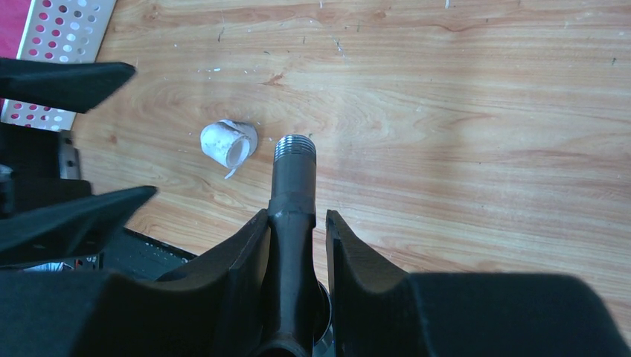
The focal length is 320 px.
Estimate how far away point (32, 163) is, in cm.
23.3
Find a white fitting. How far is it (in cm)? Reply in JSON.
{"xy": [228, 137], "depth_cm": 26.9}
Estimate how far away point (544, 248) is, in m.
0.221
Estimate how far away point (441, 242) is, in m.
0.251
